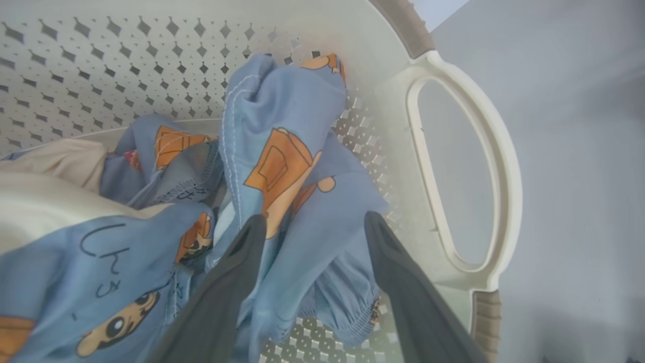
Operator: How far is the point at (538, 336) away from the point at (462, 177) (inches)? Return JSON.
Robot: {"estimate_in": 10.7}
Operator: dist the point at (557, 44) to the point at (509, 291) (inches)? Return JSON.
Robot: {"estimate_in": 24.0}
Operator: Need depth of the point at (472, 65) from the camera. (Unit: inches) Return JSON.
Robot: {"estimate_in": 15.8}
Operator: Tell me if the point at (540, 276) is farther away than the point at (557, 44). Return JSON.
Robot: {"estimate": false}
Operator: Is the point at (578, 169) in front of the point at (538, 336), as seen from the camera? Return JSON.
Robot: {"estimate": false}
